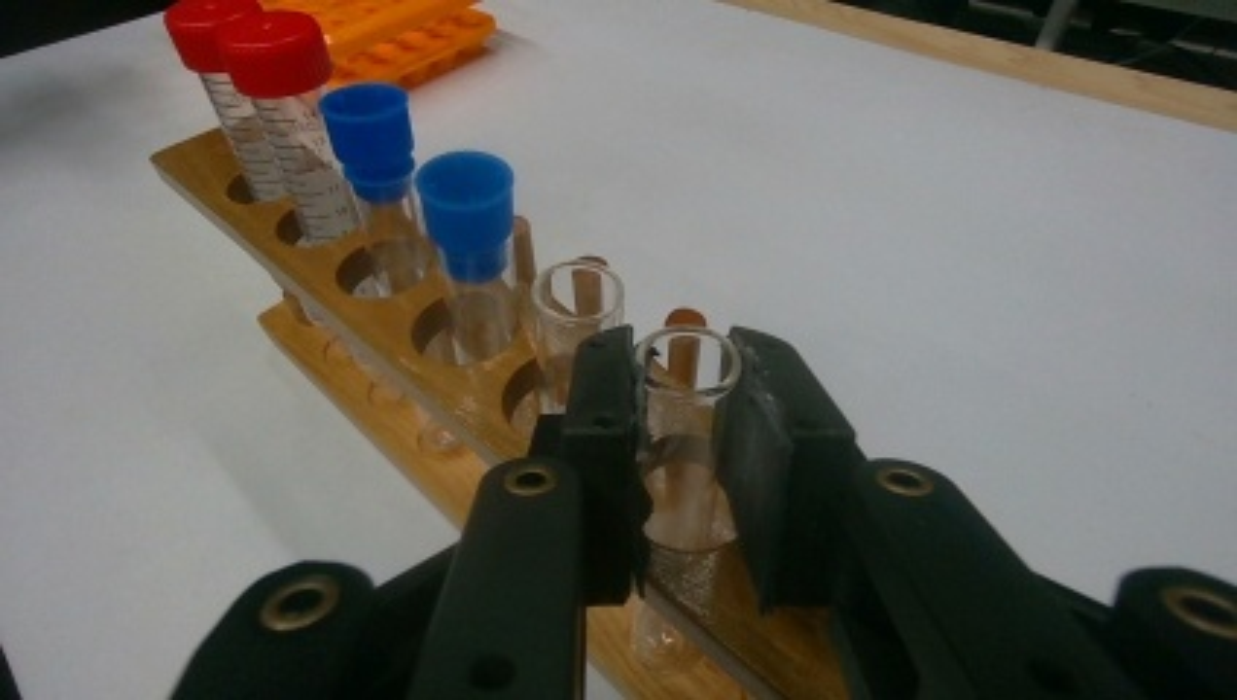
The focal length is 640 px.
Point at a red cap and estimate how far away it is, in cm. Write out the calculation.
Pixel: (272, 45)
Endpoints: (228, 70), (322, 39)
Size in the image = sqrt((322 - 228)^2 + (70 - 39)^2) = 99 px
Actual size ≈ 2.0 cm
Depth = focal length * actual size / size in the image = 640 * 2.0 / 99 = 12.9 cm
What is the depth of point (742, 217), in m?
0.294
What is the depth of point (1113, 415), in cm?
21.2
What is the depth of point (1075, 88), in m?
0.389
